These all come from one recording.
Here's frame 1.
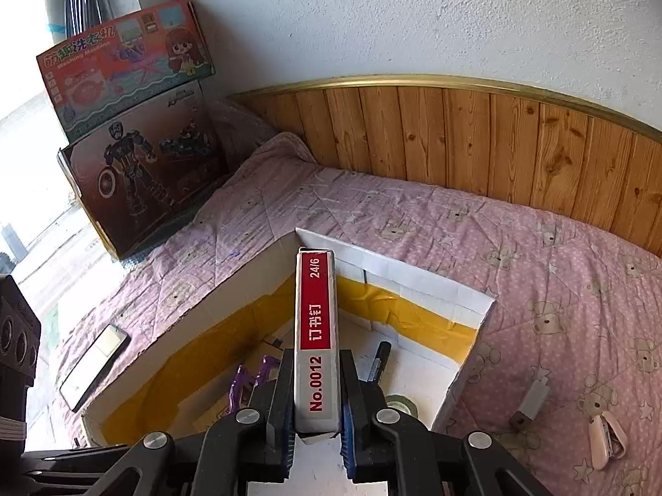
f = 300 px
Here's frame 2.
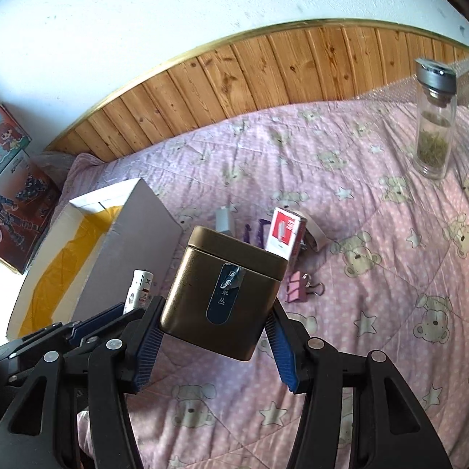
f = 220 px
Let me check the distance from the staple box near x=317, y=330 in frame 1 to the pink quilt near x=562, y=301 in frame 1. As the crow flies, the staple box near x=317, y=330 in frame 1 to the pink quilt near x=562, y=301 in frame 1 is 15.2 inches.
